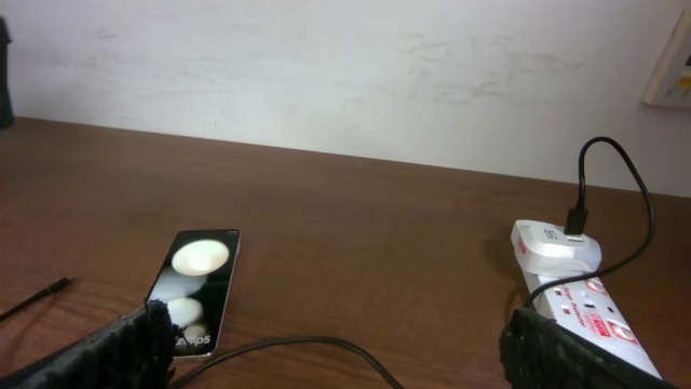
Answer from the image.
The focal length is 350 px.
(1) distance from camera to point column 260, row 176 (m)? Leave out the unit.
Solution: 0.555
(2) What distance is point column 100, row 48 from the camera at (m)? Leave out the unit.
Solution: 0.635
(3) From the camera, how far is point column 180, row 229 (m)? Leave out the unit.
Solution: 0.419
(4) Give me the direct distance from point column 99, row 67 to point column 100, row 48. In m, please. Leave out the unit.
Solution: 0.037
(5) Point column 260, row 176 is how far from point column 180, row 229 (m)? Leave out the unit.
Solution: 0.166
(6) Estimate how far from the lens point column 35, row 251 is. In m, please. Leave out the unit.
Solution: 0.371
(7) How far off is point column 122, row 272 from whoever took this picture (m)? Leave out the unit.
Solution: 0.349
